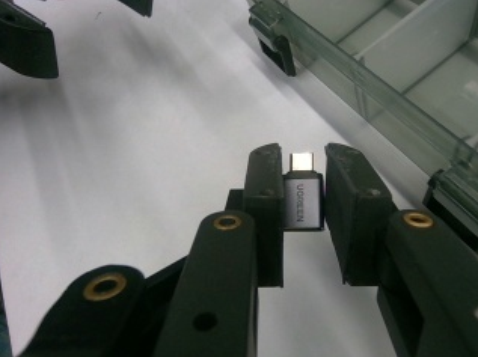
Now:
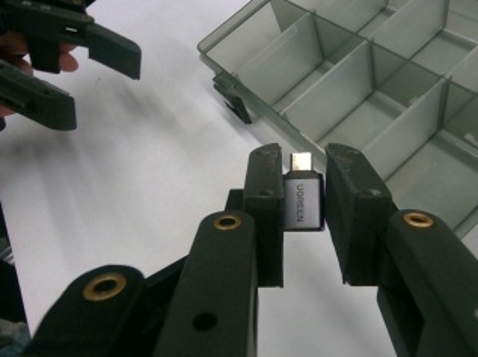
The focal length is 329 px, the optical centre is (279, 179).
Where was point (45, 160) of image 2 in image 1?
[33, 112]
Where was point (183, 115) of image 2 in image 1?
[203, 62]
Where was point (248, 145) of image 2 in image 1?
[289, 104]
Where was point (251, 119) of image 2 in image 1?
[295, 70]
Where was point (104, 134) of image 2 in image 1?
[104, 83]
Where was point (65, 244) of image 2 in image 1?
[53, 217]
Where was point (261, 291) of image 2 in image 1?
[307, 303]
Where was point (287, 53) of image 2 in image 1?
out of view
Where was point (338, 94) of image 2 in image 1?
[429, 36]
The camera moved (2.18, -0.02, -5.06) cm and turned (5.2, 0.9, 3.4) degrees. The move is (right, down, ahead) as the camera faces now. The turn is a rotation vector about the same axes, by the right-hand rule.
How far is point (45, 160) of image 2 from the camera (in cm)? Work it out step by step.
Match in image 1: (33, 112)
Lens distortion: small
Without the rotation = (33, 112) rotated by (-5.2, -0.9, -3.4) degrees = (25, 157)
Parallax in x = 25 - 45 = -20 px
Pixels from centre = 25 - 279 = -254 px
Depth = (focal length × move right - pixels from centre × move ahead) / parallax = (329 × 2.18 - (-254) × (-5.06)) / (-20) = (717.22 - 1285.24) / (-20) = -568.02 / (-20) = 28.4 cm
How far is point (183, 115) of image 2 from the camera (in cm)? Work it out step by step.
Match in image 1: (203, 62)
Lens distortion: small
Without the rotation = (203, 62) rotated by (-5.2, -0.9, -3.4) degrees = (194, 99)
Parallax in y = 99 - 115 = -16 px
Pixels from centre = 99 - 179 = -80 px
Depth = (focal length × move down - pixels from centre × move ahead) / parallax = (329 × (-0.02) - (-80) × (-5.06)) / (-16) = (-6.58 - 404.8) / (-16) = -411.38 / (-16) = 25.7 cm
